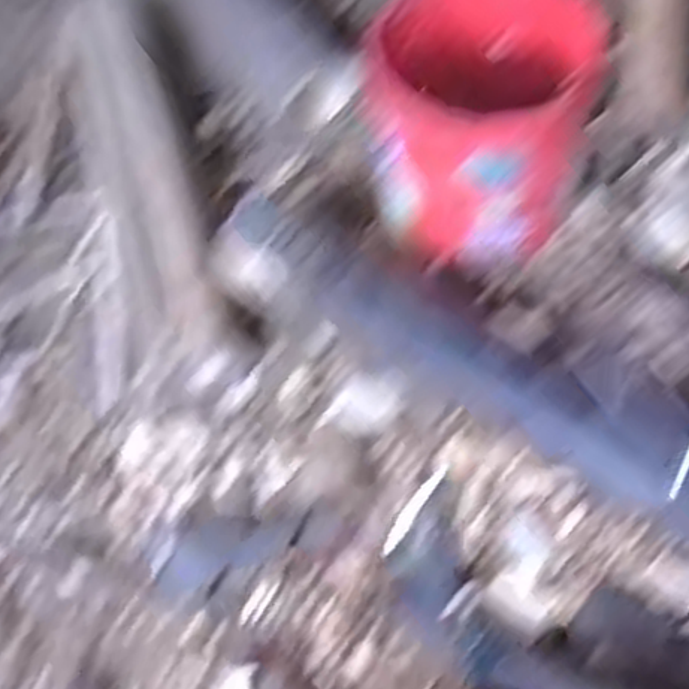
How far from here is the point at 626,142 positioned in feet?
2.560

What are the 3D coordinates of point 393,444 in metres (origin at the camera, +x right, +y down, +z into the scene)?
(0.032, 0.064, 0.692)

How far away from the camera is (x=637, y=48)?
80.0cm

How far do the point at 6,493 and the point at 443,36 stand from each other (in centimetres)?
41.5

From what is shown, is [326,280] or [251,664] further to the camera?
[326,280]

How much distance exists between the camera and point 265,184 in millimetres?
827

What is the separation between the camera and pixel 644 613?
61.2 centimetres

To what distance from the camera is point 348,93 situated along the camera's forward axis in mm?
832

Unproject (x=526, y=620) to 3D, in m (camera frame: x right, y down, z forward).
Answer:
(0.105, 0.159, 0.614)

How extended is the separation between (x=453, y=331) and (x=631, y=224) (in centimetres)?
15.0

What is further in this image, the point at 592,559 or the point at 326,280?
the point at 326,280

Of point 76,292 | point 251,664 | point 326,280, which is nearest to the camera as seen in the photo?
point 251,664

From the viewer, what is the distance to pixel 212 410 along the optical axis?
0.716 meters

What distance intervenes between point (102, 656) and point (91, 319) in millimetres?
249

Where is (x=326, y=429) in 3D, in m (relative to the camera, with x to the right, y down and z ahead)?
(-0.011, 0.055, 0.704)

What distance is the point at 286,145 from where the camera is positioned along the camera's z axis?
828 mm

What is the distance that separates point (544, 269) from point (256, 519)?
25.1 centimetres

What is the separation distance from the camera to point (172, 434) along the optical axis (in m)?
0.721

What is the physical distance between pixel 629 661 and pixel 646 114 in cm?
39.4

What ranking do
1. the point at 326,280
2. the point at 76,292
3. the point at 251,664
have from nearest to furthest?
the point at 251,664 → the point at 326,280 → the point at 76,292

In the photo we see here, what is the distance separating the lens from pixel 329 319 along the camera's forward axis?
2.352ft

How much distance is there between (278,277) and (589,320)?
20.1cm
